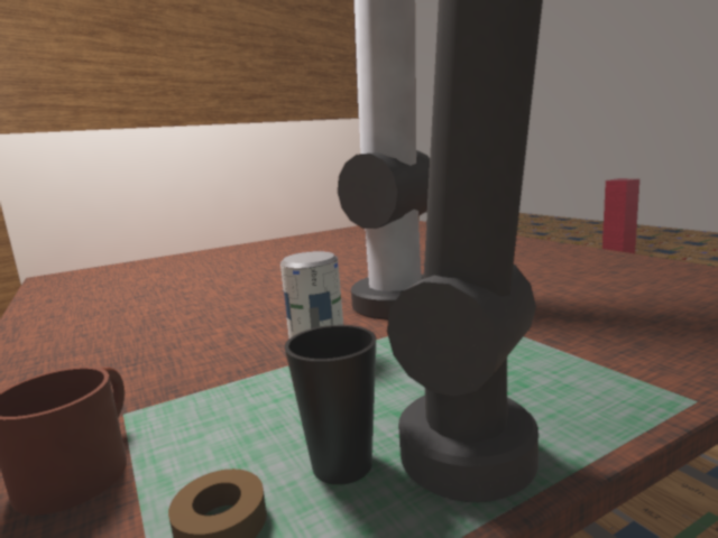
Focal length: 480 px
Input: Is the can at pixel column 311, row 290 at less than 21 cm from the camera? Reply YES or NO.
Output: NO
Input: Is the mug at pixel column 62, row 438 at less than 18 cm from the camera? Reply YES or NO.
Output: NO
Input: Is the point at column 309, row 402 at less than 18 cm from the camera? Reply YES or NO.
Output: NO
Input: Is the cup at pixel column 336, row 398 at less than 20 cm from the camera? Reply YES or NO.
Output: NO
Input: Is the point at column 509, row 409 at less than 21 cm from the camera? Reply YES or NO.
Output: NO
